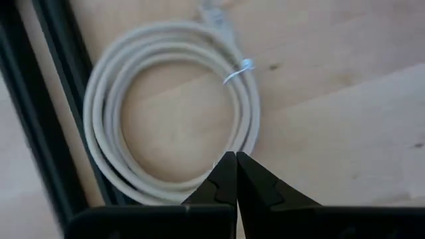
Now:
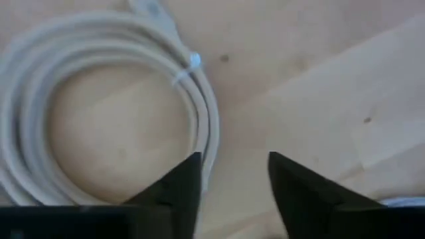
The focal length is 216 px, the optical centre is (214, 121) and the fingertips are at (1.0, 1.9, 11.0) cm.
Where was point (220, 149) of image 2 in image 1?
[256, 148]
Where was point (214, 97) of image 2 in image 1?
[258, 99]
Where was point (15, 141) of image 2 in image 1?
[101, 118]
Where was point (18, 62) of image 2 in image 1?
[116, 53]
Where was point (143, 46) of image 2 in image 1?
[204, 49]
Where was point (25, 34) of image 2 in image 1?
[125, 33]
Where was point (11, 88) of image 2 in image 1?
[107, 73]
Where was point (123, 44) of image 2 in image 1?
[189, 46]
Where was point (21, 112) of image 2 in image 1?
[109, 94]
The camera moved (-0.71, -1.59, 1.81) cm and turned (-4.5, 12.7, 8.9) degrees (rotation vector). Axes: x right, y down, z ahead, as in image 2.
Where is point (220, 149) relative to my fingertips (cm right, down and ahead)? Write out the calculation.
In image 1: (256, 148)
Lens distortion: small
With the camera's turn undone = (256, 148) rotated by (4.5, -12.7, -8.9) degrees = (210, 128)
Shift in y = 128 − 149 = -21 px
Pixels from centre = 128 − 121 = 7 px
Depth = (focal length × move down − pixels from centre × move ahead) / shift = (216 × (-1.59) − 7 × 1.81) / (-21) = (-343.44 − 12.67) / (-21) = -356.11 / (-21) = 17.0 cm
Right of the camera = (x − centre x) × depth / focal length = (220 − 214) × 17.0 / 216 = 0.5 cm
Down from the camera = (y − centre y) × depth / focal length = (149 − 121) × 17.0 / 216 = 2.2 cm
From the fingertips = (right, down, depth) − fingertips = (0.5, 2.2, 17.0) − (1.0, 1.9, 11.0) = (-0.5, 0.3, 6.0) cm
If I closed now, would that point be between the fingertips? no
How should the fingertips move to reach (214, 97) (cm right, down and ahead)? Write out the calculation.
In image 1: (258, 99)
Lens distortion: small
With the camera's turn undone = (258, 99) rotated by (4.5, -12.7, -8.9) degrees = (205, 79)
Shift in y = 79 − 97 = -18 px
Pixels from centre = 79 − 121 = -42 px
Depth = (focal length × move down − pixels from centre × move ahead) / shift = (216 × (-1.59) − (-42) × 1.81) / (-18) = (-343.44 − (-76.02)) / (-18) = -267.42 / (-18) = 14.9 cm
Right of the camera = (x − centre x) × depth / focal length = (214 − 214) × 14.9 / 216 = 0.0 cm
Down from the camera = (y − centre y) × depth / focal length = (97 − 121) × 14.9 / 216 = -1.7 cm
From the fingertips = (right, down, depth) − fingertips = (0.0, -1.7, 14.9) − (1.0, 1.9, 11.0) = (-1.0, -3.6, 3.9) cm
If I closed now, would that point be between the fingertips? no
